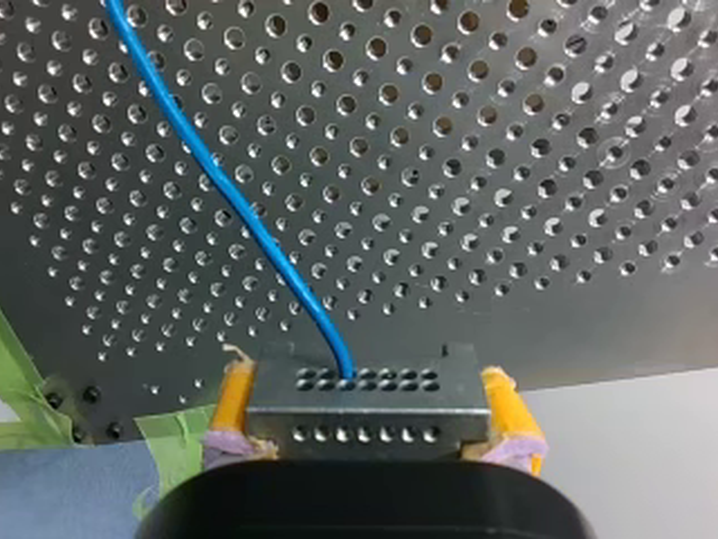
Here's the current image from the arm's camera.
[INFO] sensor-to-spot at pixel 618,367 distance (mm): 360
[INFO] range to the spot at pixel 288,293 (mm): 373
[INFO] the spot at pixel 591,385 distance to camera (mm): 370
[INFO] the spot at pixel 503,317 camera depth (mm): 355
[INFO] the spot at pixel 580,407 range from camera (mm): 379
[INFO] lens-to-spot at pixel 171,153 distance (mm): 336
